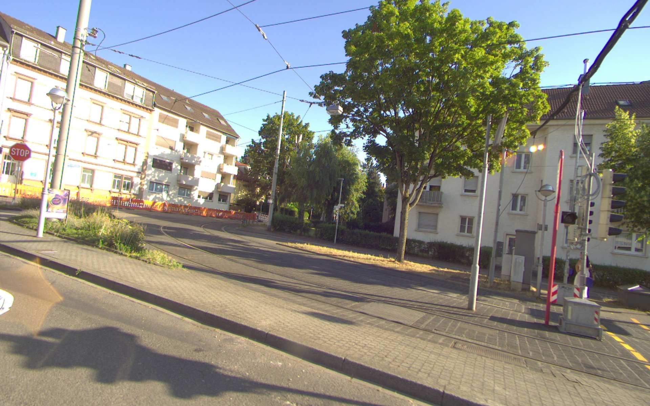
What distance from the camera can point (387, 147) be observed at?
692 inches

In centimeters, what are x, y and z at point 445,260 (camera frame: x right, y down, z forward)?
(752, 294, 2111)

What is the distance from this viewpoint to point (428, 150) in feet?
53.0

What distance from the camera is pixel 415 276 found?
12.6 m

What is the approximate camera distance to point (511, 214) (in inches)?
933

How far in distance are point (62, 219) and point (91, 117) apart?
30.3 meters

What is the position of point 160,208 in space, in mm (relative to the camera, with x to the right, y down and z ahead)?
(-17388, -316, 34991)

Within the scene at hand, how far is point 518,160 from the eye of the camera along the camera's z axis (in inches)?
942

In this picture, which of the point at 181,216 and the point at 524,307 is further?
the point at 181,216

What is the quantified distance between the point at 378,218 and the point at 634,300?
36.6 metres

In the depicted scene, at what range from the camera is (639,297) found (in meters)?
11.0

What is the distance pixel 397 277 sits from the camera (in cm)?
1217

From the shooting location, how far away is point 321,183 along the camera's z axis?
29320mm

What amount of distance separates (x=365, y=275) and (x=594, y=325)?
6184 millimetres

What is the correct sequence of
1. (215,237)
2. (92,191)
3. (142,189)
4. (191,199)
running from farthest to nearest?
(191,199)
(142,189)
(92,191)
(215,237)

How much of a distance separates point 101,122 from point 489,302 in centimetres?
4003

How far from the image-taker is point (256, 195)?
59317 mm

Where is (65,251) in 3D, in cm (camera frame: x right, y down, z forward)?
(-575, 84, 736)

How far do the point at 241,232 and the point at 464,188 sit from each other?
1676cm

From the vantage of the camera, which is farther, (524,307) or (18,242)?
(524,307)

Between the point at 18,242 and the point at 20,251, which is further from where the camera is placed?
the point at 18,242

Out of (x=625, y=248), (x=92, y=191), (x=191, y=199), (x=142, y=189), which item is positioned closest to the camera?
(x=625, y=248)

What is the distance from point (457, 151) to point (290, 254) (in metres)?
8.21
